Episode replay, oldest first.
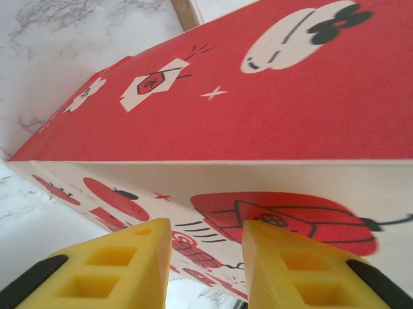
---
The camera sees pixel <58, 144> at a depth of 0.143 meters.
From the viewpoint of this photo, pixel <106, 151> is 0.103 meters away.
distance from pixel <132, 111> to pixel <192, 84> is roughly 0.033 meters
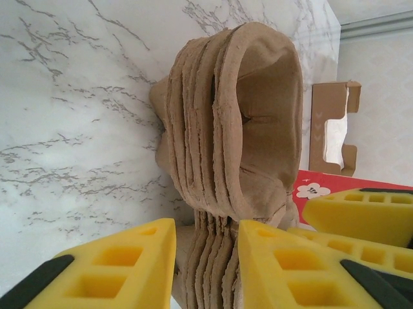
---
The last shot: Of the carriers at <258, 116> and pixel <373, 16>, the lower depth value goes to the carriers at <258, 116>.
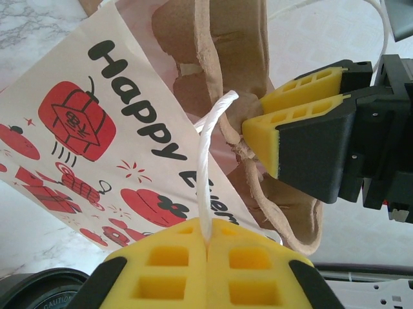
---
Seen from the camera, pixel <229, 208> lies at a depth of 0.154 meters.
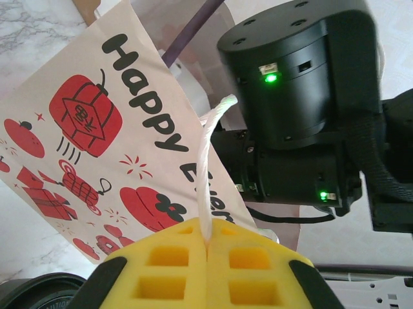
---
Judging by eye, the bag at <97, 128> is 0.155 meters from the camera.
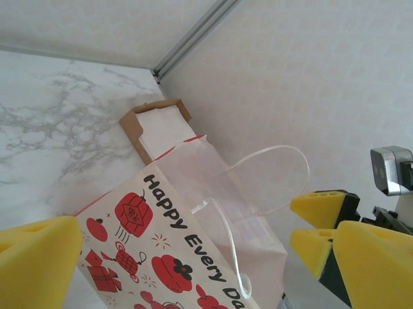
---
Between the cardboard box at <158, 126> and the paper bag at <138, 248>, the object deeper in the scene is the cardboard box.
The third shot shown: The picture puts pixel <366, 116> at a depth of 0.115 meters.
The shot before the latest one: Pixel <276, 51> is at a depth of 0.104 meters.
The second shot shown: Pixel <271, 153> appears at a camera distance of 0.187 meters.
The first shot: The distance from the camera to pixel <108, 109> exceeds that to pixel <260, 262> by 0.066 meters.
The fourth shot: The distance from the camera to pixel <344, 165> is 0.139 meters.
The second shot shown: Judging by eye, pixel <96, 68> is 0.139 meters from the camera.
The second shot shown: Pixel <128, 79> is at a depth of 0.155 meters.
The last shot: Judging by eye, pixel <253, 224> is 0.360 meters from the camera.
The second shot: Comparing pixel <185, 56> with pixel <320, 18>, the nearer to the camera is pixel <185, 56>.
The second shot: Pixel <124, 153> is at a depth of 0.158 meters.
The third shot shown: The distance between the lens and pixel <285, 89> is 0.183 meters.
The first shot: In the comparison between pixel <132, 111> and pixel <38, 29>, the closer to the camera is pixel <132, 111>.
